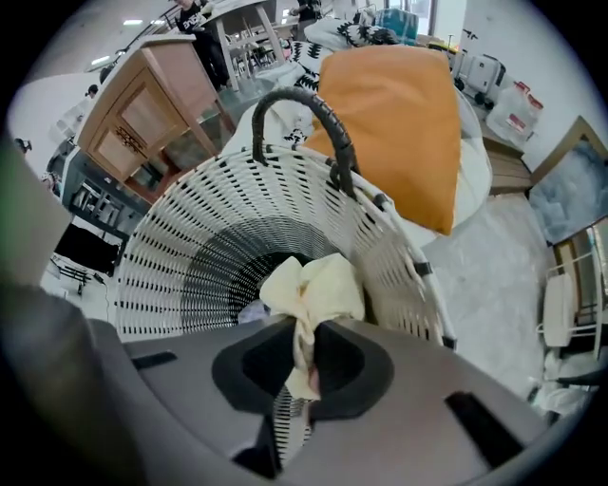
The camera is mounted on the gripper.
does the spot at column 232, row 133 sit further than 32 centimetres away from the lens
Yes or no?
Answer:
yes
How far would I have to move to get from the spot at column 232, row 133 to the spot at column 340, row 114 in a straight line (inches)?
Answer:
Estimated: 30.8 inches.
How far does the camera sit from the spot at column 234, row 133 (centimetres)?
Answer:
The spot at column 234, row 133 sits about 69.6 centimetres away.
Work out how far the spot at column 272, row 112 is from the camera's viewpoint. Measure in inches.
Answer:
About 19.6 inches from the camera.
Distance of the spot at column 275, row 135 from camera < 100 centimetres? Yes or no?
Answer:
yes
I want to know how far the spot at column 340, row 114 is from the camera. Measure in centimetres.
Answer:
The camera is 24.5 centimetres from the spot at column 340, row 114.
